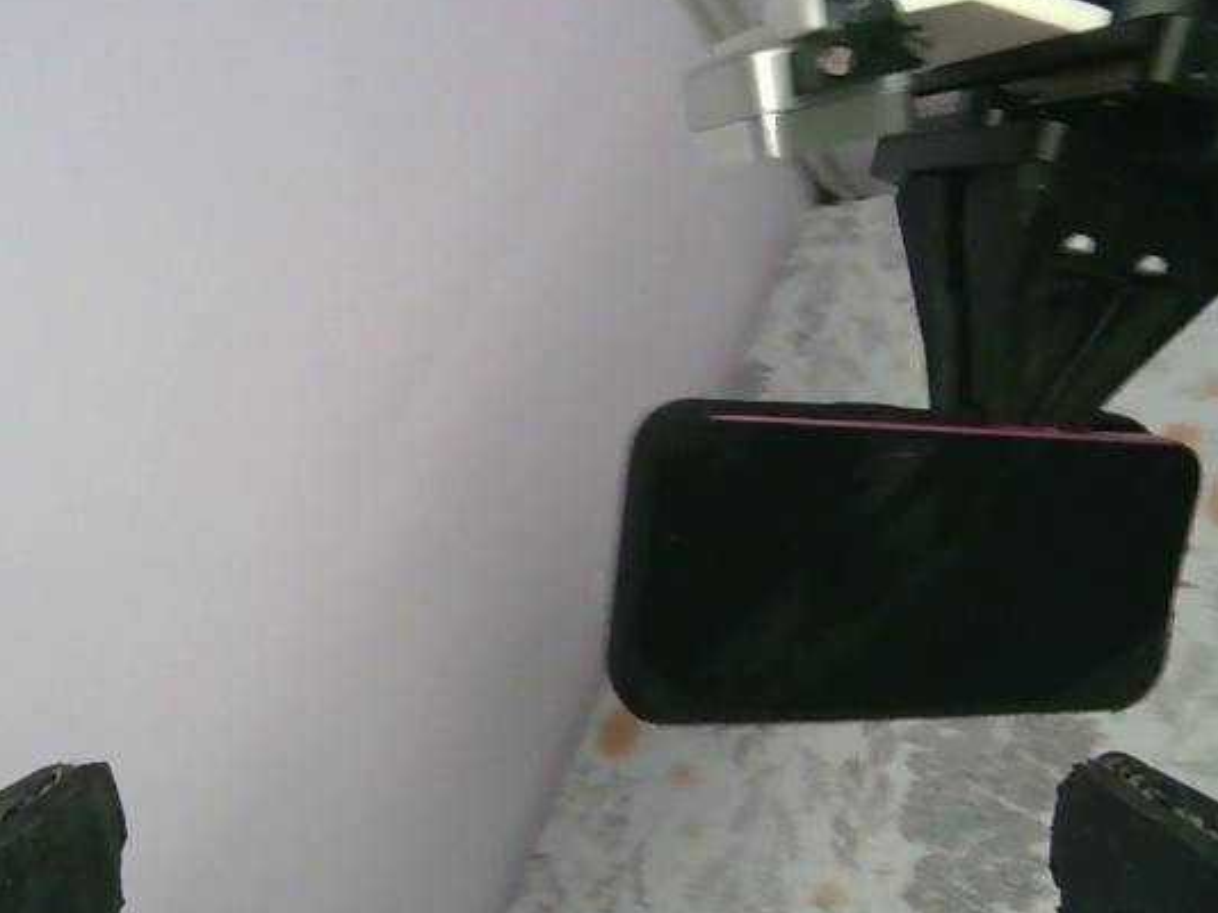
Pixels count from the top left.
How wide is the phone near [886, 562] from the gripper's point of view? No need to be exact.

About 7 cm.

